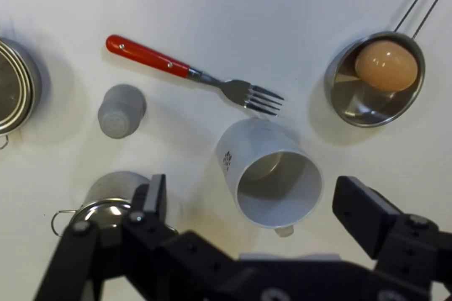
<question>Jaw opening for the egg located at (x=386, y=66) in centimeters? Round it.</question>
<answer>Roughly 6 centimeters.</answer>
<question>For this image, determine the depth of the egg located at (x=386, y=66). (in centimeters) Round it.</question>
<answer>Roughly 29 centimeters.</answer>
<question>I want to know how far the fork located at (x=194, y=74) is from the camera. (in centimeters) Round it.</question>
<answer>Roughly 32 centimeters.</answer>
